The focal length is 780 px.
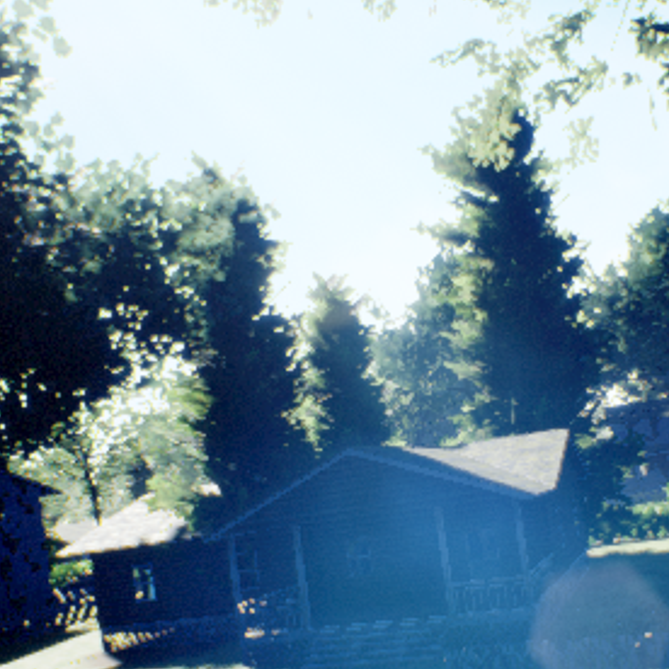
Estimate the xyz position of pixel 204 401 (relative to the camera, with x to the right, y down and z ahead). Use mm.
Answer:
(-5461, 3186, 34937)

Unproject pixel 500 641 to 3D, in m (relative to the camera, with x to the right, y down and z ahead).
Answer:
(5.09, 9.44, 22.26)

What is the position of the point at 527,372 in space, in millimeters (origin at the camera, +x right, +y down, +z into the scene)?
(10316, 2170, 40085)

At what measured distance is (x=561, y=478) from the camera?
3155 cm

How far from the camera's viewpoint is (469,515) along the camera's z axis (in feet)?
92.2

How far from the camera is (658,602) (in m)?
24.8

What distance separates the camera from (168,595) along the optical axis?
1299 inches

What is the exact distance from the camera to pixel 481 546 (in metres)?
37.5

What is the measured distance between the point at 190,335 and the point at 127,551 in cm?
982

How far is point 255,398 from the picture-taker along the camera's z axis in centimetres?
3404

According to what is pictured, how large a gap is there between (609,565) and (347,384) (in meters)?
17.6

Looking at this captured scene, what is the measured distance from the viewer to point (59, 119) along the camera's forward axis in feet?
100

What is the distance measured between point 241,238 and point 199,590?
14.7m

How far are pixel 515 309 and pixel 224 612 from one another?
19.9 m

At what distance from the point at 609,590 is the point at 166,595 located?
60.8 feet

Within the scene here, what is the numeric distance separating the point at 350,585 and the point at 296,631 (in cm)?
517

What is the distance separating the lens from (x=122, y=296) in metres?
33.5

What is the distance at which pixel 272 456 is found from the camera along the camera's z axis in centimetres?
3387
